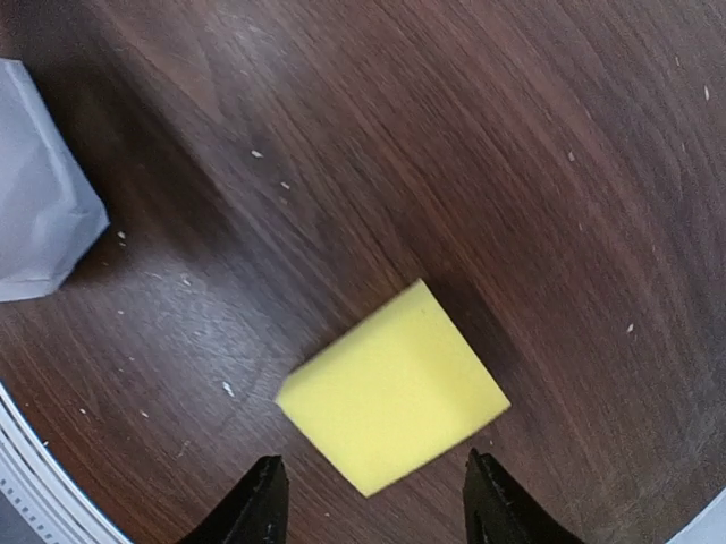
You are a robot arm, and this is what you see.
Is the pouch at pixel 34,215 located more distant from the camera compared to the point at 179,354? Yes or no?

no

What's the z-distance of the point at 180,218 from the camera, in cm? Digits only.

18.3

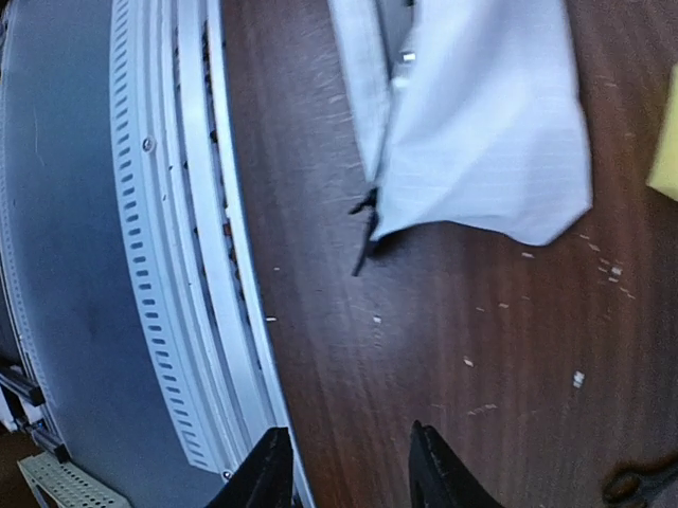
Is the point at 341,56 located more distant from the camera compared to the point at 127,233? Yes or no?

no

What's the z-distance of the point at 114,78 from the camera, in cm? Digits only.

24.2

